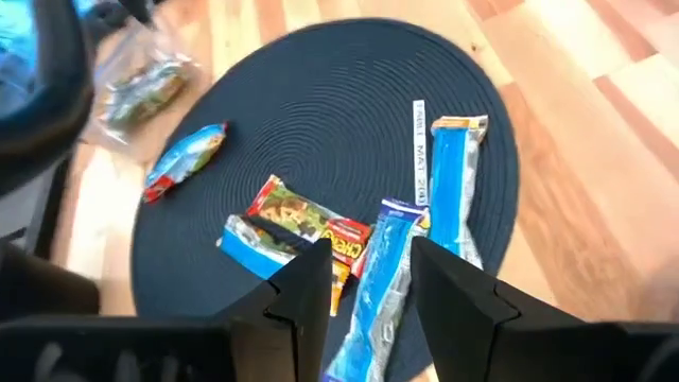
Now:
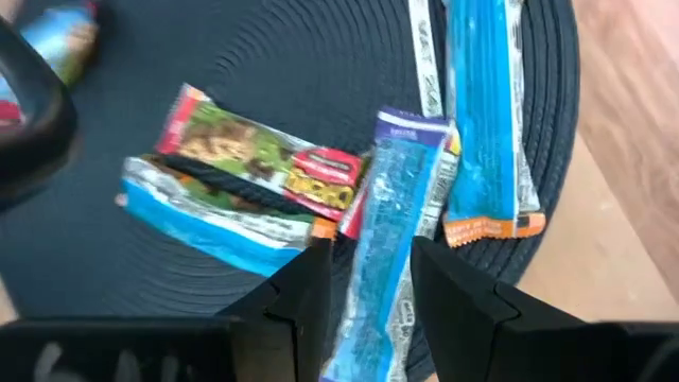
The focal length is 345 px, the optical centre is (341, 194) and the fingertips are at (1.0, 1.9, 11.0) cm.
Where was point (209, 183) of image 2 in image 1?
[274, 235]
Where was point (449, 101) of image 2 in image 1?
[429, 195]
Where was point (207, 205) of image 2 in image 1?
[270, 248]
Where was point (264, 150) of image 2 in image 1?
[311, 217]
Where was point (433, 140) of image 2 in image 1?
[411, 218]
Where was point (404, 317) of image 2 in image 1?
[385, 335]
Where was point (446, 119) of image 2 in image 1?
[423, 206]
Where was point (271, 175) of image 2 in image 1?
[313, 233]
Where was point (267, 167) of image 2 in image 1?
[311, 227]
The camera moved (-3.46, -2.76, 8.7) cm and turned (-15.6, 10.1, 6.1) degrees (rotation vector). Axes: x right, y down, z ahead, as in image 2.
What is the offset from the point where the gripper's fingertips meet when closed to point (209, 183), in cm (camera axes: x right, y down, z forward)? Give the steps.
In image 1: (274, 235)
Lens distortion: small
Without the rotation = (274, 235) rotated by (15.6, -10.1, -6.1) degrees = (207, 151)
Disparity in y = 151 - 183 = -32 px
Pixels from centre = 151 - 194 = -43 px
Depth = (focal length * move down - pixels from centre * move ahead) / disparity = (345 * (-2.76) - (-43) * 8.7) / (-32) = (-952.2 - (-374.1)) / (-32) = -578.1 / (-32) = 18.1 cm
Right of the camera = (x - centre x) * depth / focal length = (209 - 341) * 18.1 / 345 = -6.9 cm
Down from the camera = (y - centre y) * depth / focal length = (183 - 194) * 18.1 / 345 = -0.6 cm
Offset = (right, down, depth) - fingertips = (-6.9, -0.6, 18.1) - (1.0, 1.9, 11.0) = (-7.9, -2.5, 7.1) cm
Is that point where the fingertips would close? no
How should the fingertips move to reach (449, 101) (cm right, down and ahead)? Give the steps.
In image 1: (429, 195)
Lens distortion: small
Without the rotation = (429, 195) rotated by (15.6, -10.1, -6.1) degrees = (363, 94)
Disparity in x = 363 - 449 = -86 px
Pixels from centre = 363 - 341 = 22 px
Depth = (focal length * move right - pixels from centre * move ahead) / disparity = (345 * (-3.46) - 22 * 8.7) / (-86) = (-1193.7 - 191.4) / (-86) = -1385.1 / (-86) = 16.1 cm
Right of the camera = (x - centre x) * depth / focal length = (449 - 341) * 16.1 / 345 = 5.0 cm
Down from the camera = (y - centre y) * depth / focal length = (101 - 194) * 16.1 / 345 = -4.3 cm
Offset = (right, down, depth) - fingertips = (5.0, -4.3, 16.1) - (1.0, 1.9, 11.0) = (4.0, -6.2, 5.1) cm
Is that point where the fingertips would close? no
